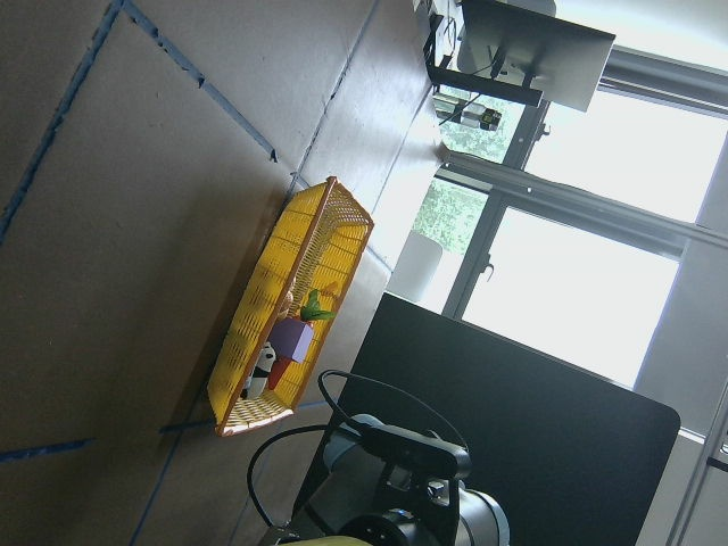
Query: Camera distance of the spot at pixel (104, 131)? I need it in inches. Roughly is fine. Format: JSON
Result: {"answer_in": 17}
Query: Tell me if the spot at pixel (495, 36) is nearer to the camera than 60 inches. Format: JSON
Result: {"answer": true}
Query: is the spot at pixel (9, 375) behind the spot at pixel (213, 94) depth-wise
Format: JSON
Result: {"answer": false}
Query: So how far away from us is the spot at pixel (190, 134) in this picture? I need it in inches. Roughly is fine. Format: JSON
Result: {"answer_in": 21}
Query: Could you tell me how far apart the spot at pixel (495, 36) and the spot at pixel (213, 94) really are? I need it in inches. Roughly is fine. Format: JSON
Result: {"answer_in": 34}
Query: How far from the camera would you say the spot at pixel (552, 25) is? I need it in inches. Roughly is fine. Format: JSON
Result: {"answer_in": 42}
Query: How far is the spot at pixel (216, 18) from me, looking through this camera? I need it in inches. Roughly is fine. Format: JSON
Result: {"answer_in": 20}
Query: distance from the spot at pixel (552, 25) to the spot at pixel (104, 131)? I need it in inches. Roughly is fine. Format: JSON
Result: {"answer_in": 38}
